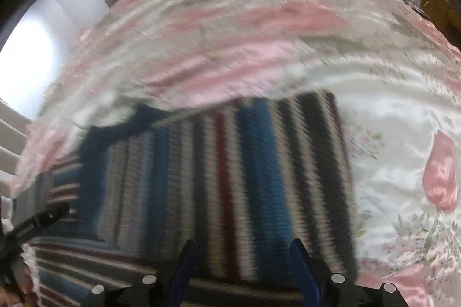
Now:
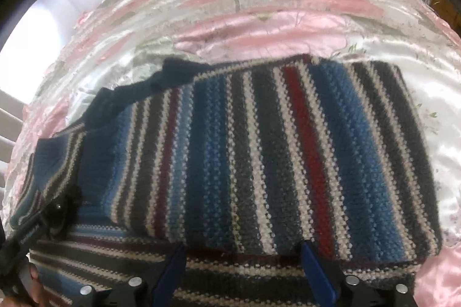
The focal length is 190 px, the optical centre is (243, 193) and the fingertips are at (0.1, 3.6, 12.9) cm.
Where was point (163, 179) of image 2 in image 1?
[134, 210]
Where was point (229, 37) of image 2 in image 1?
[185, 80]
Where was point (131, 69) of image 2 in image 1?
[112, 110]
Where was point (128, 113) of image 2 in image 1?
[109, 154]
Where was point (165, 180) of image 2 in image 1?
[135, 211]
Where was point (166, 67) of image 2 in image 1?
[136, 112]
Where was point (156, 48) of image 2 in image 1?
[130, 92]
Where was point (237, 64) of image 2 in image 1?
[185, 111]
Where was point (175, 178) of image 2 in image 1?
[142, 210]
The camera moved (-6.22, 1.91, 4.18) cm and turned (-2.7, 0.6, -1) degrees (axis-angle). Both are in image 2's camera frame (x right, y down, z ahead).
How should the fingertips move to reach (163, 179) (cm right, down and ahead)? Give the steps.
In image 1: (134, 210)
Lens distortion: too large to triangulate
Depth ≈ 14.5 cm
Right of the camera ≈ -6.5 cm
Down from the camera ≈ -1.2 cm
Offset = (right, down, depth) - fingertips = (-6.5, -1.2, 14.5) - (0.1, 3.6, 12.9) = (-6.6, -4.8, 1.6) cm
If I closed now, would that point be between the fingertips? no
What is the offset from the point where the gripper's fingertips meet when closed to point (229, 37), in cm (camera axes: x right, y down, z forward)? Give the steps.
In image 1: (185, 80)
Lens distortion: too large to triangulate
Depth ≈ 16.7 cm
Right of the camera ≈ -1.6 cm
Down from the camera ≈ -18.6 cm
Offset = (right, down, depth) - fingertips = (-1.6, -18.6, 16.7) - (0.1, 3.6, 12.9) = (-1.7, -22.2, 3.8) cm
If I closed now, would that point be between the fingertips? no
